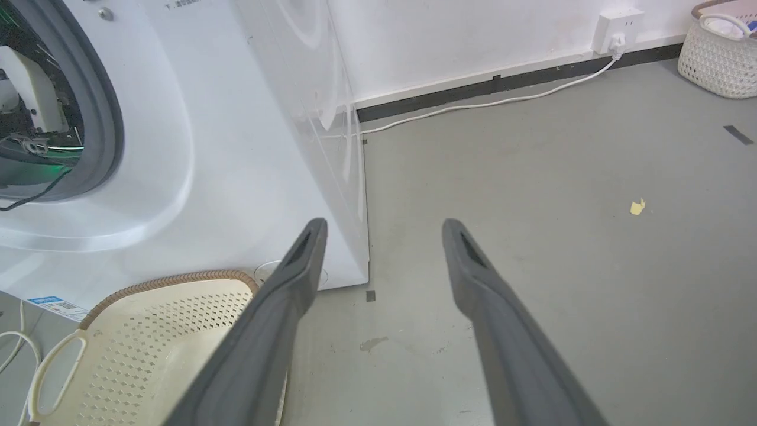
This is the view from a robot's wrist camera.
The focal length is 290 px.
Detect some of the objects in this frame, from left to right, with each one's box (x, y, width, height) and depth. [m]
1. white washing machine: [0, 0, 368, 310]; 0.260 m
2. beige plastic basket: [28, 270, 230, 156]; 0.481 m
3. white power cord: [362, 34, 264, 101]; 0.694 m
4. white wall socket: [592, 8, 52, 46]; 0.672 m
5. white power plug: [609, 33, 18, 27]; 0.692 m

